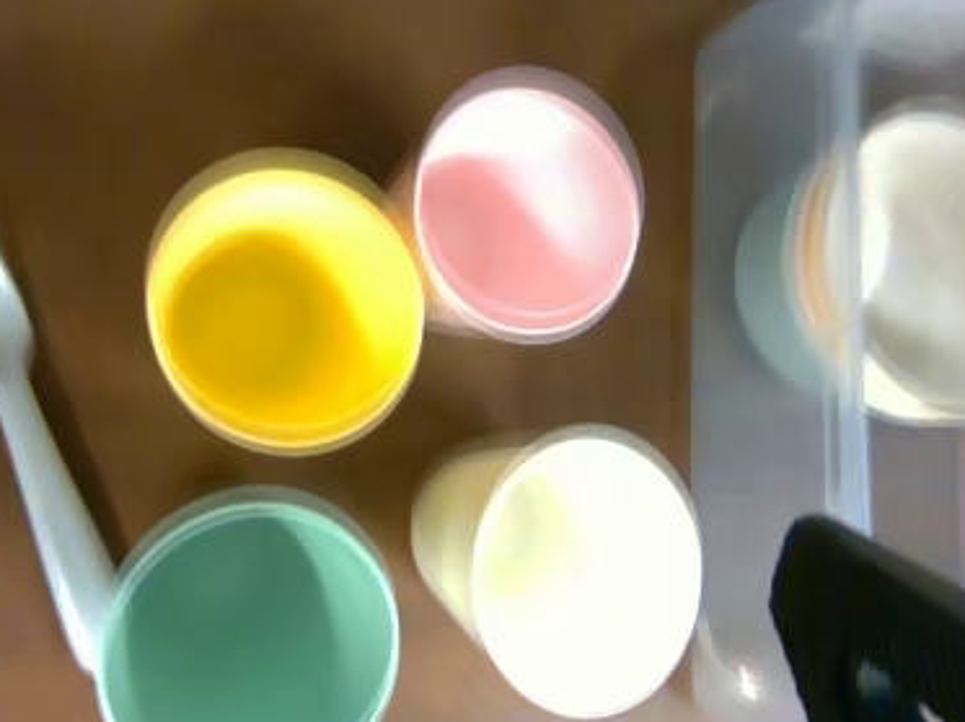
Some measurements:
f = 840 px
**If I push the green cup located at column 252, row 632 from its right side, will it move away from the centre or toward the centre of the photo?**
Away from the centre.

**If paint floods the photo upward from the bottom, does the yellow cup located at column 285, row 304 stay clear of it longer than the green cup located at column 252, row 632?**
Yes.

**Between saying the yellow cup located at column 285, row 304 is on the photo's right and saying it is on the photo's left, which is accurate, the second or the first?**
The second.

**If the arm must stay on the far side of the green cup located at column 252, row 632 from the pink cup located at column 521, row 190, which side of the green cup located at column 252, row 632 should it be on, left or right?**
Left.

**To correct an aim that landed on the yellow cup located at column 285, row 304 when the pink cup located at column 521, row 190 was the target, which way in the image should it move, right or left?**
Right.

